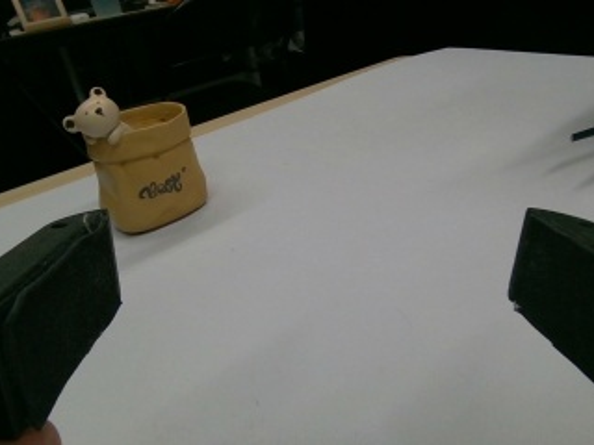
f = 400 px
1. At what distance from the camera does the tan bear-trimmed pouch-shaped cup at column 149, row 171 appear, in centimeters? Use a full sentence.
The tan bear-trimmed pouch-shaped cup at column 149, row 171 is at a depth of 28.4 centimeters.
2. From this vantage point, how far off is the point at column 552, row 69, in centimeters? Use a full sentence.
The point at column 552, row 69 lies at roughly 51.3 centimeters from the camera.
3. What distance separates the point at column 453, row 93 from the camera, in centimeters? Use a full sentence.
Relative to the camera, the point at column 453, row 93 sits at a depth of 48.5 centimeters.
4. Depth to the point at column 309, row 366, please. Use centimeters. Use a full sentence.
The camera sees the point at column 309, row 366 at a depth of 18.8 centimeters.
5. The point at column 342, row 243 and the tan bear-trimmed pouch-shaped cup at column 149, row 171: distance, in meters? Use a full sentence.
Taking depth into account, the point at column 342, row 243 and the tan bear-trimmed pouch-shaped cup at column 149, row 171 are 0.145 meters apart.
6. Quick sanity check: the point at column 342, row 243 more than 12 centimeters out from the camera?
yes
